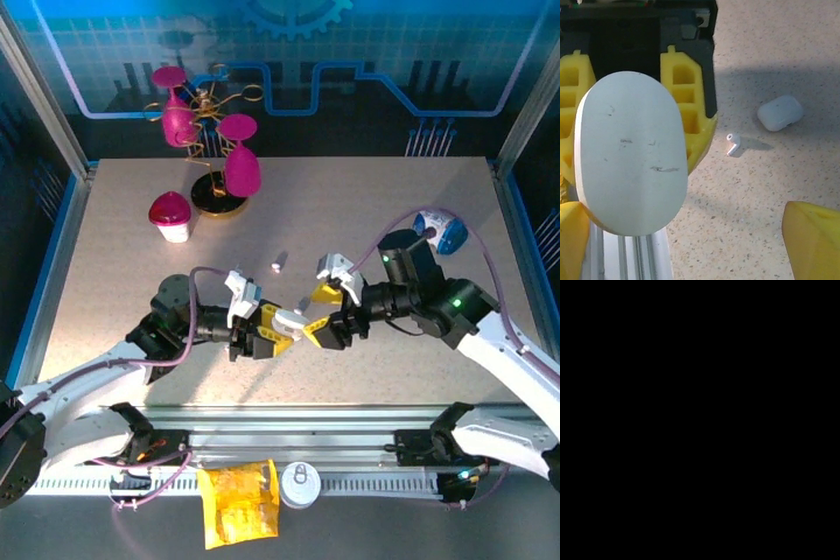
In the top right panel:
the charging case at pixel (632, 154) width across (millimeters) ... 34
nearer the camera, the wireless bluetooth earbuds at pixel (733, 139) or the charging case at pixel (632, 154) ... charging case
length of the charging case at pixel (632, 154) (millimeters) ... 51
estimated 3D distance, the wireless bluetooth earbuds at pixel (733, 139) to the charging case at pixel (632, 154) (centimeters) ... 32.5
